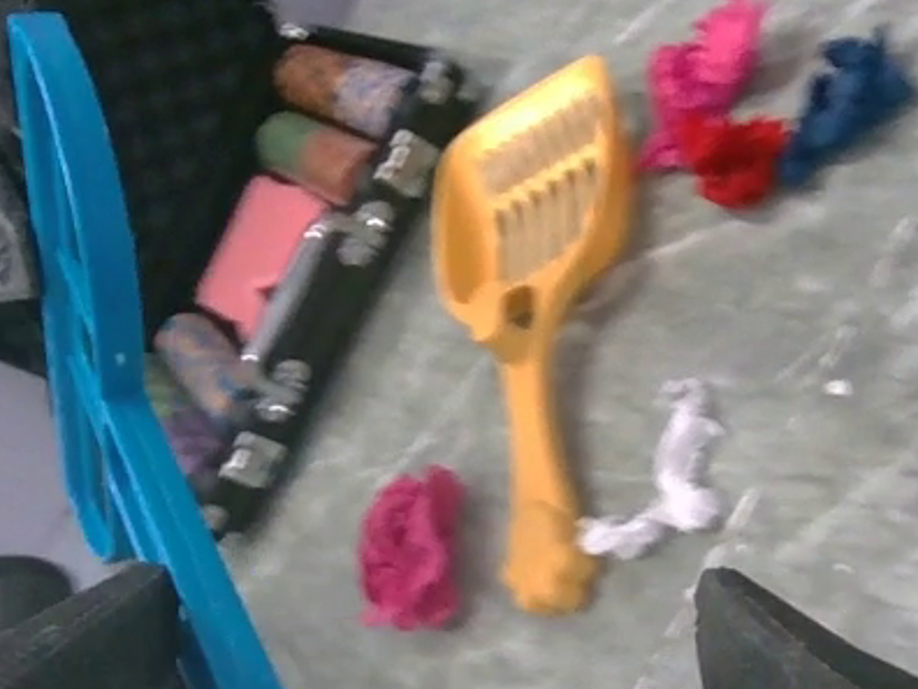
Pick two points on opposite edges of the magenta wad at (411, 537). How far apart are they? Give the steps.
Physical span ≈ 6.9 cm
Opposite edges: (407, 630), (414, 472)
Apparent span = sqrt((414 - 407)^2 + (630 - 472)^2) = 158 px
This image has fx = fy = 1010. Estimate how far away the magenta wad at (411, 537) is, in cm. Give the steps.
Distance from the camera = focal length * physical span / apparent span = 1010 * 6.9 / 158 = 44.1 cm
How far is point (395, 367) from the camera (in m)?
0.529
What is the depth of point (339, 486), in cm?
53.2
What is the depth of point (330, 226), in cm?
51.8
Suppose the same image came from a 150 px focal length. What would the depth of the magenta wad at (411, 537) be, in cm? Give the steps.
Distance from the camera = focal length * physical span / apparent span = 150 * 6.9 / 158 = 6.6 cm
